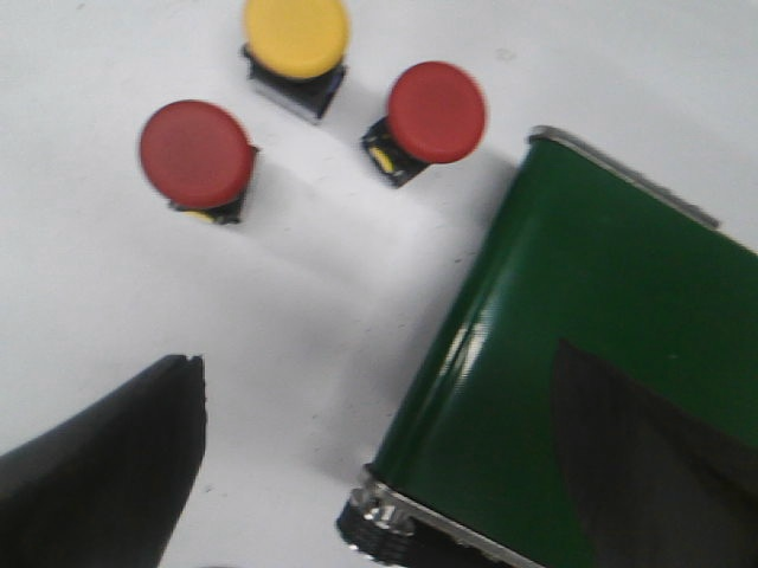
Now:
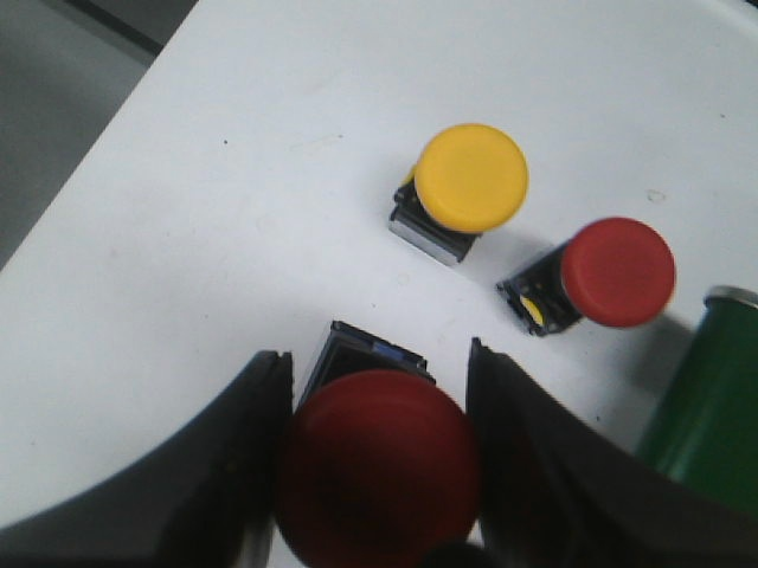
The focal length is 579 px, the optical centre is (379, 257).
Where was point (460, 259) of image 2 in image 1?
[319, 116]
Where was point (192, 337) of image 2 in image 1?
[69, 202]
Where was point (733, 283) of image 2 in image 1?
[578, 133]
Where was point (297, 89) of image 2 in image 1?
out of view
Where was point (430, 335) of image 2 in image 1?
[301, 192]
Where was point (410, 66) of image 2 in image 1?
out of view
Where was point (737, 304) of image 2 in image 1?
[549, 141]
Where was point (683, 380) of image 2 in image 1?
[501, 208]
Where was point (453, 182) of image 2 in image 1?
[281, 29]
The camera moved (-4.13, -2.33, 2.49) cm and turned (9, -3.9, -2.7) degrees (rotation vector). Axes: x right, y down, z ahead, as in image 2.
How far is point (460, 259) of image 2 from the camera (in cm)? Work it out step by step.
In image 1: (319, 116)
Lens distortion: small
Without the rotation = (319, 116) rotated by (-9, 3.9, 2.7) degrees = (364, 208)
Disparity in x = 364 - 460 = -96 px
Pixels from centre = 364 - 379 = -15 px
Depth = (focal length * move right - pixels from centre * move ahead) / disparity = (579 * (-4.13) - (-15) * 2.49) / (-96) = (-2391.27 - (-37.35)) / (-96) = -2353.92 / (-96) = 24.5 cm
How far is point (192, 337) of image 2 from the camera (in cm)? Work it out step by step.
In image 1: (69, 202)
Lens distortion: small
Without the rotation = (69, 202) rotated by (-9, 3.9, 2.7) degrees = (120, 280)
Disparity in x = 120 - 192 = -72 px
Pixels from centre = 120 - 379 = -259 px
Depth = (focal length * move right - pixels from centre * move ahead) / disparity = (579 * (-4.13) - (-259) * 2.49) / (-72) = (-2391.27 - (-644.91)) / (-72) = -1746.36 / (-72) = 24.3 cm
